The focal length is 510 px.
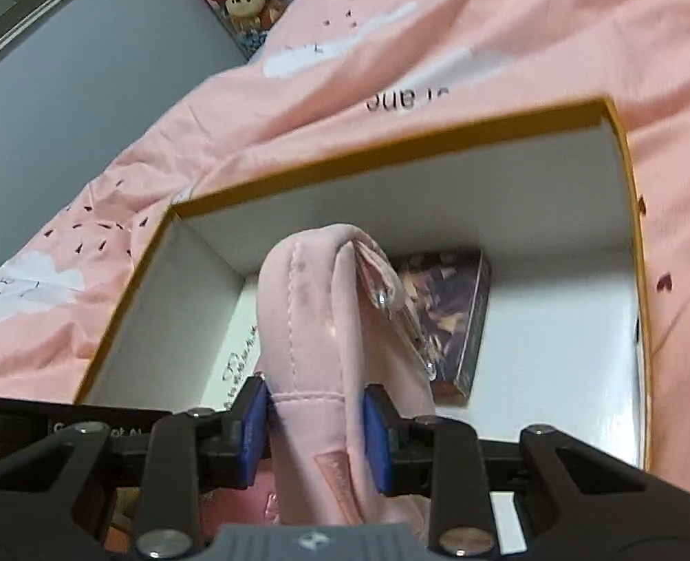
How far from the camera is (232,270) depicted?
40.2cm

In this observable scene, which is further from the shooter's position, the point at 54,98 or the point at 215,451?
the point at 54,98

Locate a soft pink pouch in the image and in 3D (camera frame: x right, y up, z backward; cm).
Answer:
[318,316], at (-0.7, -0.9, -13.2)

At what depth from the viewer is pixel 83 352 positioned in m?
0.420

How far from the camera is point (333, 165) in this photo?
283mm

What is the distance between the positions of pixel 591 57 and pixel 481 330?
224 mm

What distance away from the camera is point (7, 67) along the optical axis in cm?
118.5

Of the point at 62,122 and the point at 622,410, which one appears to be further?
the point at 62,122

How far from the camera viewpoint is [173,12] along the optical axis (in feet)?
5.637

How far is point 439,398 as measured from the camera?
0.289 m

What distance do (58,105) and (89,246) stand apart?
1088 mm

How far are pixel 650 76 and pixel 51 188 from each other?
1.498 m

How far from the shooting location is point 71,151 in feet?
4.552

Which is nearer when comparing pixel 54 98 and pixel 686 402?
pixel 686 402

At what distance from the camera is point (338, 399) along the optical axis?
12.5 cm

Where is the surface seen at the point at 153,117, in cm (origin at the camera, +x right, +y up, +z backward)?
(-66.9, 57.3, -165.5)

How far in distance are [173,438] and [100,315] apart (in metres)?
0.424

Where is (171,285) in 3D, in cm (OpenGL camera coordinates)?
(-12.2, -0.4, -35.0)
